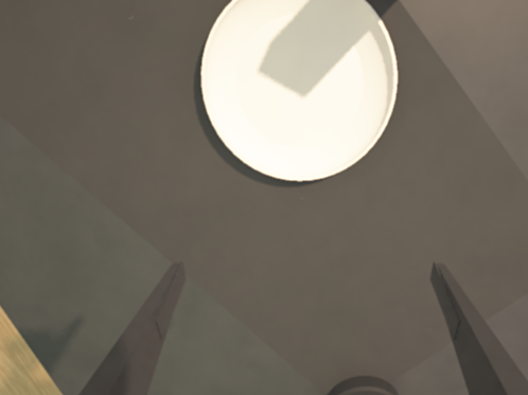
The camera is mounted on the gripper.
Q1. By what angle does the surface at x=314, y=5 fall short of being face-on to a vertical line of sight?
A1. 19°

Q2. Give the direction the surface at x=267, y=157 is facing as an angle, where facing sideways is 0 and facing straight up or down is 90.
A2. 64°

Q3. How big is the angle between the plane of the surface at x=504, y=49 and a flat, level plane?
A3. 0°

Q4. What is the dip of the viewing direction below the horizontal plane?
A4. 71°

